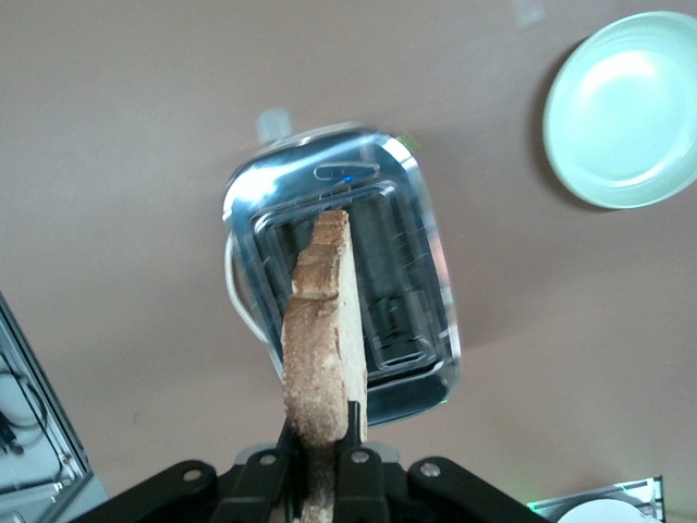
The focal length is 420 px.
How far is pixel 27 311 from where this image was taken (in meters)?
0.520

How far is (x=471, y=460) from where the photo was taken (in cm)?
58.8

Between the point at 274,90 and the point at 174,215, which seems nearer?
the point at 274,90

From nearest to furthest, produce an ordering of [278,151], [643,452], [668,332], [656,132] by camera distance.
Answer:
[278,151] → [656,132] → [668,332] → [643,452]

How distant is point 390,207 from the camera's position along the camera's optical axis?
315 millimetres

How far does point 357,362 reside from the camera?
0.179 meters

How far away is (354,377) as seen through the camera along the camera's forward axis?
16.1 centimetres

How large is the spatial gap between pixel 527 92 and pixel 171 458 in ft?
2.127

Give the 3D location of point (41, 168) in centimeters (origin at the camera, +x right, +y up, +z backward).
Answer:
(-35.3, 11.1, -47.6)

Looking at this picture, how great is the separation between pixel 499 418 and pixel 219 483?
0.536 metres

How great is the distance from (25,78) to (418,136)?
43.1 centimetres

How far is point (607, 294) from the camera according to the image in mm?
526

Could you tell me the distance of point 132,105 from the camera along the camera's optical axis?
1.510ft

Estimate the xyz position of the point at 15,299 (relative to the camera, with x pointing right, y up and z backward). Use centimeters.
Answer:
(-41.5, -4.1, -51.6)

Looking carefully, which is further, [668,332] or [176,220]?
[668,332]

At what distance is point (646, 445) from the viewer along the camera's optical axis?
22.99 inches

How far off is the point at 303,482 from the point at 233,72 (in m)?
0.439

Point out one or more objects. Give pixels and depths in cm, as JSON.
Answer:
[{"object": "toaster", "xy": [419, 316], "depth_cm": 34.0}]
